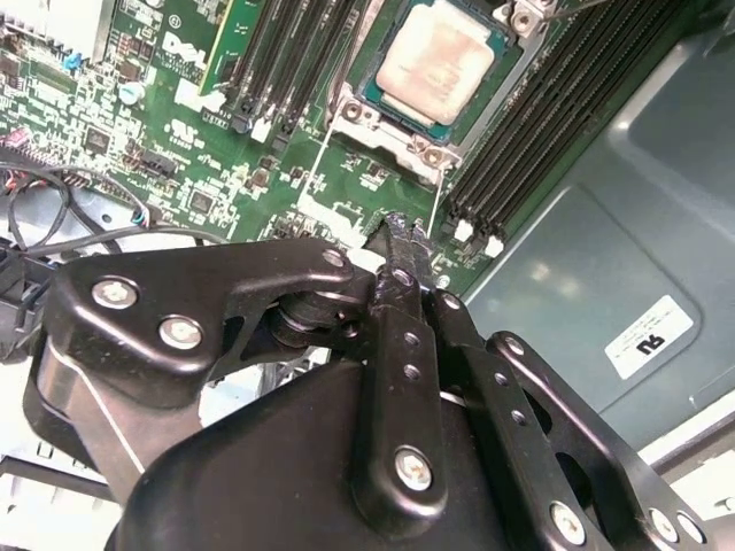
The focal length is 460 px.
Query: Find the distance between the green circuit board at [219, 172] and the thin grey metal frame plate at [396, 129].
Result: About 9.6 centimetres
Query: depth of the green circuit board at [219, 172]
Result: About 24.2 centimetres
Query: In terms of distance to the camera, which is greater: the thin grey metal frame plate at [396, 129] or the point at [562, 427]?
Result: The thin grey metal frame plate at [396, 129]
Query: For this photo, is the point at [24, 509] or the point at [609, 359] closer to the camera?
Result: The point at [609, 359]
Query: How far is the point at [609, 359] located from the point at [310, 455]?
Result: About 14.4 centimetres
Query: what is distance of the point at [329, 226] to the camera
Result: About 25.9 centimetres
Query: Under 9 centimetres from the camera, the point at [310, 455]? (yes/no)
Result: Yes
Query: what is distance between the point at [329, 226] and the point at [16, 255]
Result: About 15.5 centimetres
